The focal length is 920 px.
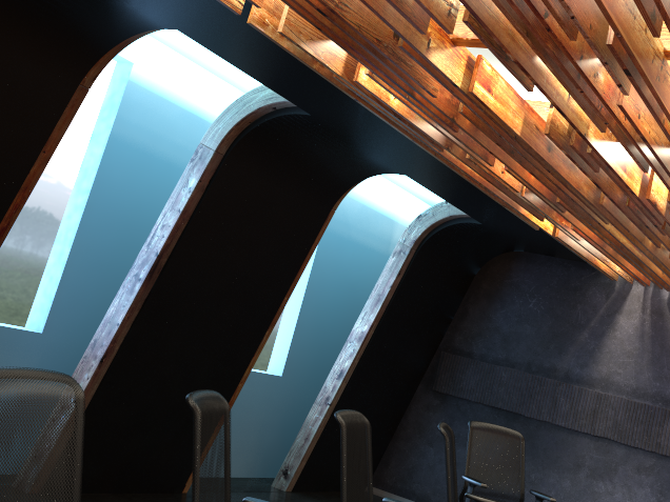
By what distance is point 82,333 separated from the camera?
25.3 feet

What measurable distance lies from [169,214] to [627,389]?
17.9 ft

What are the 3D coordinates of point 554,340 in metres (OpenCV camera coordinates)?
(2.43, 0.98, 10.30)

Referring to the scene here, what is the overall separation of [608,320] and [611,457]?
1400mm

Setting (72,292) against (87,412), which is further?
(72,292)

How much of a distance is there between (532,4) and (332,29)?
3.82 feet

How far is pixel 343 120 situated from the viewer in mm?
6455

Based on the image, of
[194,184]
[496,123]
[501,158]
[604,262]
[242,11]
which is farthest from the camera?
[604,262]

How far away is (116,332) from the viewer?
6.88m

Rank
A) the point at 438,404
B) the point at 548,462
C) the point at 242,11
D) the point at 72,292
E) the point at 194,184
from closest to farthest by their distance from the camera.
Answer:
the point at 242,11 → the point at 194,184 → the point at 72,292 → the point at 548,462 → the point at 438,404

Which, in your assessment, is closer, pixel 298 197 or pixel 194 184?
pixel 194 184

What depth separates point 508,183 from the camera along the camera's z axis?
6.50m

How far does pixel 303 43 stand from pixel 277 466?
671cm

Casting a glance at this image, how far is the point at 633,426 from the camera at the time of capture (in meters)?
9.67

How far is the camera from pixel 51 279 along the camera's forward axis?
745cm

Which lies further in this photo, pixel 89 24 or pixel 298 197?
pixel 298 197

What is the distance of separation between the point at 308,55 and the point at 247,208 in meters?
2.61

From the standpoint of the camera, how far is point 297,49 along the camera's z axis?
4.78 meters

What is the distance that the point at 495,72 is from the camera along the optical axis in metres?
4.73

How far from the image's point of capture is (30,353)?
7.31m

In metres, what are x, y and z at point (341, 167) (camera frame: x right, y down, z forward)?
(0.06, -0.70, 7.75)

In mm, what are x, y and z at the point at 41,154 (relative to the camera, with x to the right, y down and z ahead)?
(-1776, -595, 5705)

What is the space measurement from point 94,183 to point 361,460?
352 centimetres
